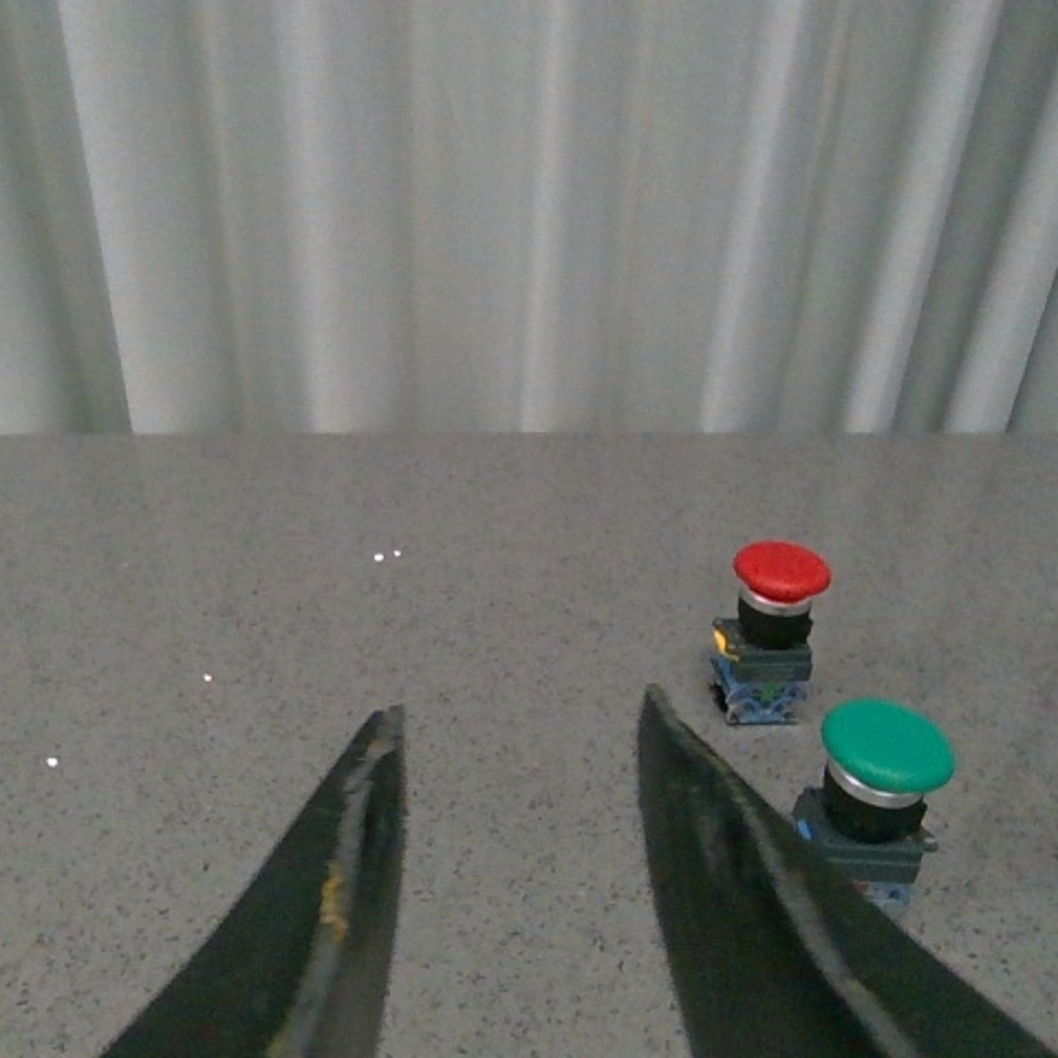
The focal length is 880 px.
Operator: If you swept your gaze across the photo from one side edge to the other, which edge, right or left, should you start from to reach the red-capped button at <783, 571> as early as possible?
Robot: right
Operator: If this photo were printed across a two-page spread, which page would the green-capped button at <884, 743> be on, left or right?
Robot: right
